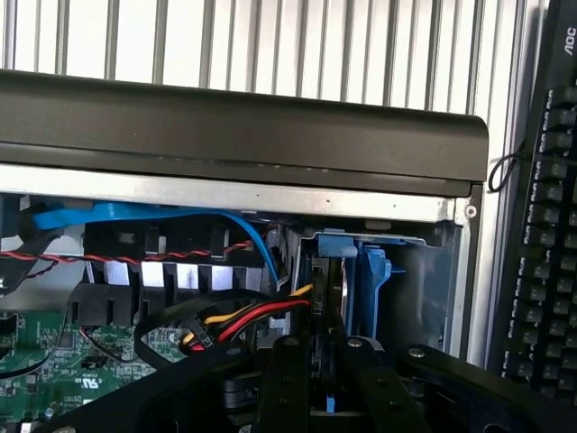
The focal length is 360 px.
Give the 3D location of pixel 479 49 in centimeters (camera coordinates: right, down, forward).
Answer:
(17.9, -16.1, 32.9)

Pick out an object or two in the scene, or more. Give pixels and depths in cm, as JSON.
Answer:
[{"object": "disk", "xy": [326, 306], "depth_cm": 16.6}]

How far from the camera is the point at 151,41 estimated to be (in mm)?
308

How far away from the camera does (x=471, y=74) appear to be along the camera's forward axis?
12.98 inches

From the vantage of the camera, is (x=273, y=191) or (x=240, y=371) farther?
(x=273, y=191)

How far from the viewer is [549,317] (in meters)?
0.309

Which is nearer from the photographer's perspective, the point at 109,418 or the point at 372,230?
the point at 109,418

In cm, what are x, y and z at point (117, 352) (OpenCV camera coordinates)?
(-14.1, 10.9, 29.0)

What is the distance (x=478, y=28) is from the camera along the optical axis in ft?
1.080

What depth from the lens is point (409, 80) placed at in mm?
326

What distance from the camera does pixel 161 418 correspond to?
82 mm

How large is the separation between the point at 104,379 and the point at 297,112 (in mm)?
277

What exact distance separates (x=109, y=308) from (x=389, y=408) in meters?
0.192

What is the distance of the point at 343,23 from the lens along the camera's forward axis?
1.053ft

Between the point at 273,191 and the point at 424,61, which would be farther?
the point at 424,61

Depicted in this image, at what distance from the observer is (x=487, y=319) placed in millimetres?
343

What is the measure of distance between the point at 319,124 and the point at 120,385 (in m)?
0.277

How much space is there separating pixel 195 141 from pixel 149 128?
0.018 meters
